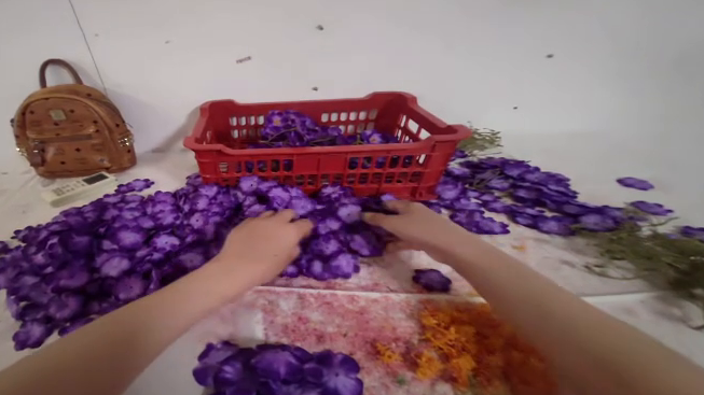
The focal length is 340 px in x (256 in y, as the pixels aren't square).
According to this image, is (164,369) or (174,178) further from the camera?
(174,178)

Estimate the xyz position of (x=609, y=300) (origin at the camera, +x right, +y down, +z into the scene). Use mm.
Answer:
(242, 136, 457)

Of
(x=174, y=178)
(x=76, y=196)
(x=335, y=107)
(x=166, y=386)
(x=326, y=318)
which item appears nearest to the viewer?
(x=166, y=386)

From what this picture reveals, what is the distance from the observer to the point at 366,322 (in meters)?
0.365

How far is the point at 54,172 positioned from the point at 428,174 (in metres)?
0.639

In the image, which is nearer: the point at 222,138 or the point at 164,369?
the point at 164,369

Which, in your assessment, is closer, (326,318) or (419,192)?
(326,318)

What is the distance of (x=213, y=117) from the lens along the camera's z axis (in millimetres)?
579

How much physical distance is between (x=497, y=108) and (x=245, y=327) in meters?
0.681

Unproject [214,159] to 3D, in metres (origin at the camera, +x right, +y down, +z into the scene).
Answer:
(-0.180, -0.069, 0.424)

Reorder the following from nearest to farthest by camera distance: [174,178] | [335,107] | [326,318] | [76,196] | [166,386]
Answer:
[166,386] < [326,318] < [76,196] < [174,178] < [335,107]

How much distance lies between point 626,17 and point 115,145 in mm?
881

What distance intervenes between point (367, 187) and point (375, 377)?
31.2 centimetres

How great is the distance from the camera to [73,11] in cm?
41.6

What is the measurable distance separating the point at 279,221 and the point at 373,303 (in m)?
0.149

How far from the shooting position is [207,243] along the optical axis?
0.403 m

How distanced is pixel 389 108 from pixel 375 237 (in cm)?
36.7

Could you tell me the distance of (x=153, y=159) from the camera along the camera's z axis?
60.2cm

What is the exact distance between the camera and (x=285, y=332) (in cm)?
33.4

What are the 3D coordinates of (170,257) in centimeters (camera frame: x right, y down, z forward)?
(-21.4, 10.0, 36.9)

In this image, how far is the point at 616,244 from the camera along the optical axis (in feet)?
1.659

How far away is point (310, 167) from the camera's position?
482 mm

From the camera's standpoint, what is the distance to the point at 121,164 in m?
0.537
